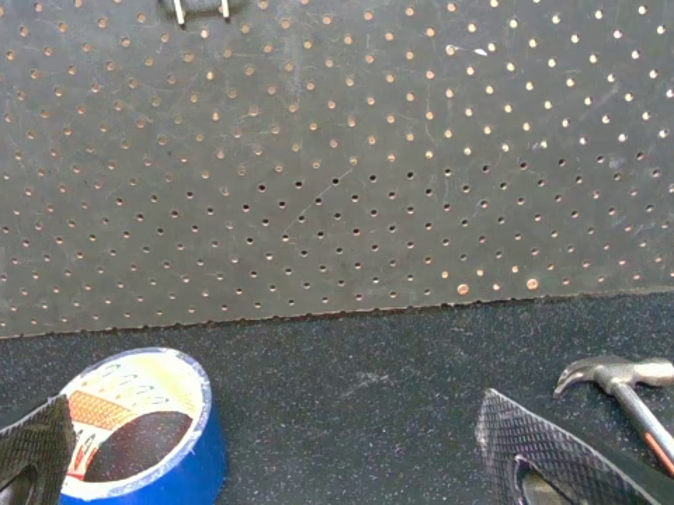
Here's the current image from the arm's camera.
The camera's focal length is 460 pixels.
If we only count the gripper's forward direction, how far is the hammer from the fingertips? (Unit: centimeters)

13.1

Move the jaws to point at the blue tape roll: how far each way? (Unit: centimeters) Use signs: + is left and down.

(4.3, 11.2)

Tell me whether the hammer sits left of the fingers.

nope

